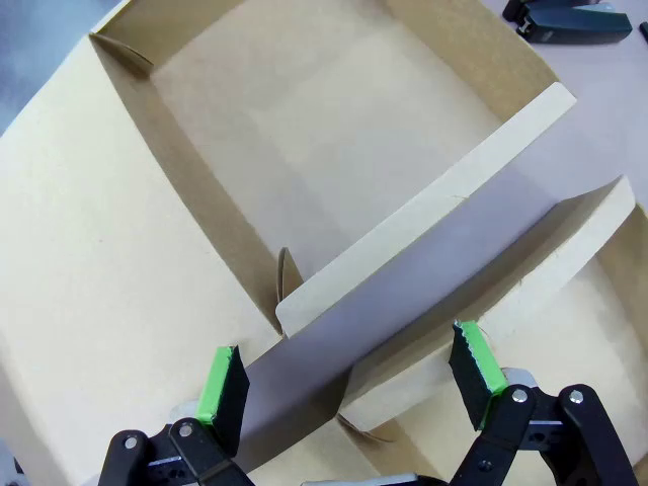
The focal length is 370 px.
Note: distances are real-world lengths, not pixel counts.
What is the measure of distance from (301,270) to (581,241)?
0.173m

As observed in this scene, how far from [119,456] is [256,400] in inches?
6.96

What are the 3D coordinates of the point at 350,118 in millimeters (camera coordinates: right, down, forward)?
(19, -92, 248)

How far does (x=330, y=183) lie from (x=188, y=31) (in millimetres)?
183

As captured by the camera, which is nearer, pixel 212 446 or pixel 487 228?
pixel 212 446

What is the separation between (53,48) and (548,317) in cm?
56.5

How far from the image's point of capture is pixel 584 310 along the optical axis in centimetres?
21.9

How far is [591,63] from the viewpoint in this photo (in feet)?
0.739

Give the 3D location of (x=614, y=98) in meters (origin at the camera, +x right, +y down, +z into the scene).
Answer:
(0.246, -0.127, 0.222)

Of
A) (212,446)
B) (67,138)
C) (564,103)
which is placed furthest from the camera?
(67,138)

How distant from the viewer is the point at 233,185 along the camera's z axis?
256 mm

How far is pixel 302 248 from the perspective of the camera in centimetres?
24.8

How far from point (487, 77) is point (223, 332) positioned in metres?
0.221

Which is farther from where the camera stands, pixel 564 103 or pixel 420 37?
pixel 420 37

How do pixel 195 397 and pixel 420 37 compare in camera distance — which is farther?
pixel 420 37

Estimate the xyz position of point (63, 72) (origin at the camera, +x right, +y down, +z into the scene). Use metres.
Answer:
(-0.179, -0.121, 0.186)

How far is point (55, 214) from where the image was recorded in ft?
0.572

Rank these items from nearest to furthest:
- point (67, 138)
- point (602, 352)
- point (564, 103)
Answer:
point (564, 103), point (67, 138), point (602, 352)

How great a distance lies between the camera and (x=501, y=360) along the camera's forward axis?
0.225 metres

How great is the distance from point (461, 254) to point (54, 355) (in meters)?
0.264

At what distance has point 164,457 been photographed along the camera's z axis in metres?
0.085

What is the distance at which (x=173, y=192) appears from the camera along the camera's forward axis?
17.0cm

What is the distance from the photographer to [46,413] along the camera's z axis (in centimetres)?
16.2
